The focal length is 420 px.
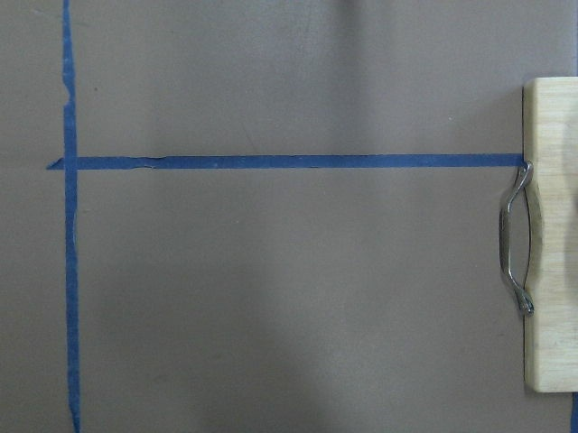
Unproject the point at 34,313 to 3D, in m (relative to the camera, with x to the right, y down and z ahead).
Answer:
(-0.204, 0.079, 0.332)

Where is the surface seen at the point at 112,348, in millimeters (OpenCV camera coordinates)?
(-142, 107, 333)

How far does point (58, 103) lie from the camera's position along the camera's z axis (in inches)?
12.87

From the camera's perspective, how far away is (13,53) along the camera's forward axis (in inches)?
12.82

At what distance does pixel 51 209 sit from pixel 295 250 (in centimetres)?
19.6

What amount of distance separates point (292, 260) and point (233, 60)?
0.535ft

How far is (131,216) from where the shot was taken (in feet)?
1.082

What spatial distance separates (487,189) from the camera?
329 millimetres

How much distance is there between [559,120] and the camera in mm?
311

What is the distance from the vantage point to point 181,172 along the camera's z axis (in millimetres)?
329

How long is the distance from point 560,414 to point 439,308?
0.131 m

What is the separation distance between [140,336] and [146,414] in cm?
6.4

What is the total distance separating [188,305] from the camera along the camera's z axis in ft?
1.089

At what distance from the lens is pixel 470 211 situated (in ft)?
1.080

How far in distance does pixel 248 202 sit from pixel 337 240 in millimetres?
76

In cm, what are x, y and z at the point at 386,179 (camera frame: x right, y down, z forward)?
(7.5, -2.8, 32.9)

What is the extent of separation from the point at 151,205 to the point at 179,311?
0.087 m

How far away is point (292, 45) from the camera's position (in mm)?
325
